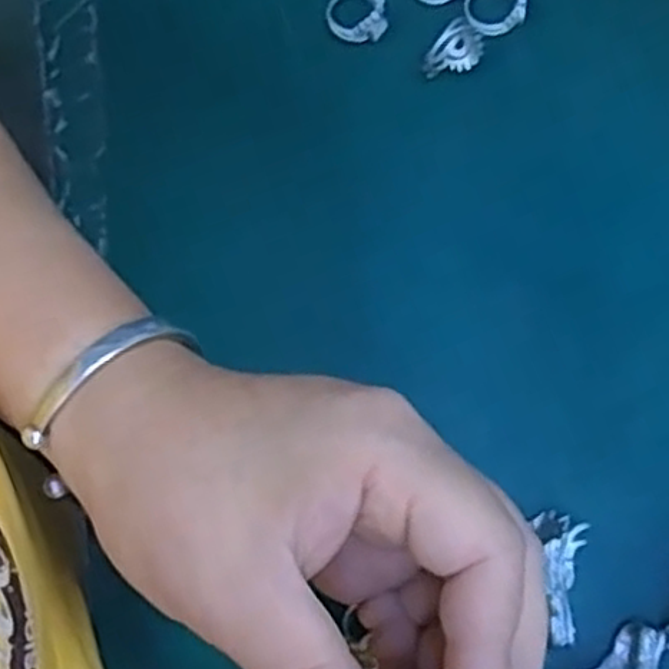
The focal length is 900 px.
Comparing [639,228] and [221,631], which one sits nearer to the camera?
[221,631]

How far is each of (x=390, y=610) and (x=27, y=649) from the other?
0.087 m

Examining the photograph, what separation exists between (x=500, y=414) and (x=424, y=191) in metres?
0.085

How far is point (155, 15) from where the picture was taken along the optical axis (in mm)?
342

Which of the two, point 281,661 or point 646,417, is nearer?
point 281,661

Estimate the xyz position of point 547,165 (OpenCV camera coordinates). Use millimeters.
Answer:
(76, -60, 317)

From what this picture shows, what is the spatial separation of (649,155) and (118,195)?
0.190 m

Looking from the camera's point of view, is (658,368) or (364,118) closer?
(658,368)

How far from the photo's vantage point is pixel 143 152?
0.331m

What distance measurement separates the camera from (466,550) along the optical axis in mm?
189

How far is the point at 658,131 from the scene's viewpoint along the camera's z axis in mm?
317

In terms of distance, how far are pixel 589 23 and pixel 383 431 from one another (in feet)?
0.686

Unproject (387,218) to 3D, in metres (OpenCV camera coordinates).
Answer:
(0.019, -0.041, 0.320)

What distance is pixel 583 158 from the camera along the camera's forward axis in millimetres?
317

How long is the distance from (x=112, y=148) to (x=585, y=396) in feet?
0.616

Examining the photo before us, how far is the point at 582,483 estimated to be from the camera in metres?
0.288

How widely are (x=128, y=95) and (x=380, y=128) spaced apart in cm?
9.2

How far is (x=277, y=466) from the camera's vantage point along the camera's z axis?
19.5 cm

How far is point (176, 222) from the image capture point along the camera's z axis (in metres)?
0.325

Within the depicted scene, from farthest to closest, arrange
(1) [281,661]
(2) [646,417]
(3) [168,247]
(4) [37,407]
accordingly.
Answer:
(3) [168,247]
(2) [646,417]
(4) [37,407]
(1) [281,661]

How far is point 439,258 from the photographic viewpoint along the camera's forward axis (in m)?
0.314

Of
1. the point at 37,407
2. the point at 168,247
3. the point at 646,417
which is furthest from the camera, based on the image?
the point at 168,247

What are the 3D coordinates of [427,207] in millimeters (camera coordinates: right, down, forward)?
(33, -45, 319)
